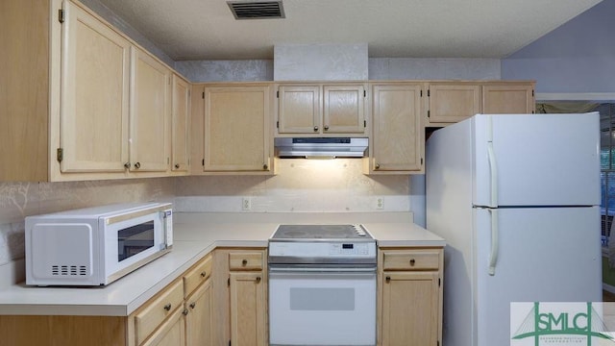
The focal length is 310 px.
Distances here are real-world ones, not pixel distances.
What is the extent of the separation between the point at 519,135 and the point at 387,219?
1.24 meters

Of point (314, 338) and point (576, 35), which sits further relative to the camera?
point (576, 35)

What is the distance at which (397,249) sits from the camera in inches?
83.0

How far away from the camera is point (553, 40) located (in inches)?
114

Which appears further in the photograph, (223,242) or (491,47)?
(491,47)

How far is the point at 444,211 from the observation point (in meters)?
2.28

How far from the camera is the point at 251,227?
258 cm

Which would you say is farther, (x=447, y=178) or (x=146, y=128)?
(x=447, y=178)

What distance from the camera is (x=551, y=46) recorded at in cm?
289

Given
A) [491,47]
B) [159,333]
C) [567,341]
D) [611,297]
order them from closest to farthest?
[159,333] → [567,341] → [491,47] → [611,297]

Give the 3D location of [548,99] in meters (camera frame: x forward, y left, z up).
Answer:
(2.88, -2.26, 0.69)

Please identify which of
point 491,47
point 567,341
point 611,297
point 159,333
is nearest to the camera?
point 159,333

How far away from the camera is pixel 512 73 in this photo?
2834 millimetres

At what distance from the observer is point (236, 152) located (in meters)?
2.46

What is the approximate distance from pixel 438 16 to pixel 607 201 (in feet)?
10.9

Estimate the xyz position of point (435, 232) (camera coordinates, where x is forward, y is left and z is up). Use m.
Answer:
(2.46, -1.03, -0.48)

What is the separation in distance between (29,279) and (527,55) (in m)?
3.88

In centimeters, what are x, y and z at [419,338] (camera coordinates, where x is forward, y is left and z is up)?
(210, -77, -114)

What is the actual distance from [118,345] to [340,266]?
1.32m

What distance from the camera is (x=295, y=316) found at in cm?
209

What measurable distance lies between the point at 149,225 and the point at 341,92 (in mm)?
1644

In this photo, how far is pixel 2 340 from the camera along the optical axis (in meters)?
1.16

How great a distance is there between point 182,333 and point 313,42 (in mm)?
2185
